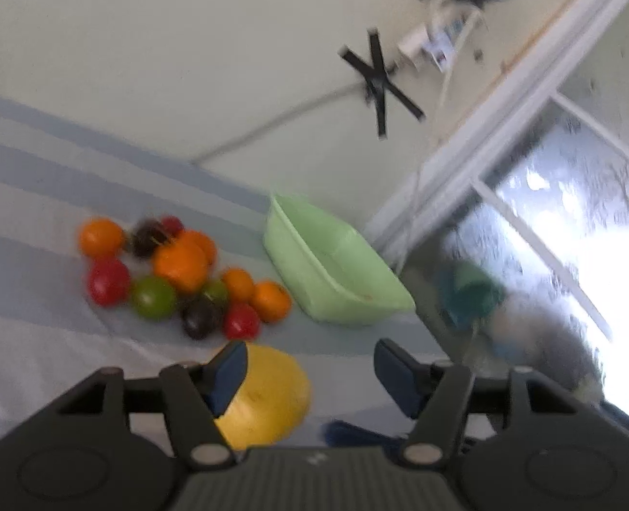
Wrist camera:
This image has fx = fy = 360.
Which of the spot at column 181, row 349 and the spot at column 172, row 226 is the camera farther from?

I think the spot at column 172, row 226.

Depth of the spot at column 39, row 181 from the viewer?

0.229 m from the camera.

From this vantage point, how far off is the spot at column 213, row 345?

0.244 m from the camera.

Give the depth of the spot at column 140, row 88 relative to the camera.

Roughly 0.373 m from the viewpoint.

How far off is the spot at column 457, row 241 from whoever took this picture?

Its depth is about 0.703 m.

